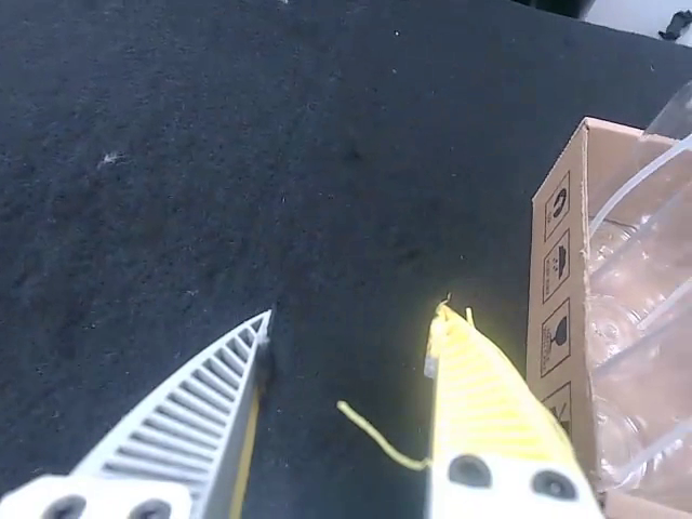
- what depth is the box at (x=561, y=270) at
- 19.1 centimetres
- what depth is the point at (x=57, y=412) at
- 17.1 centimetres
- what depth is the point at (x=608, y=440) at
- 17.4 centimetres
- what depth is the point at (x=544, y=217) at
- 22.6 centimetres
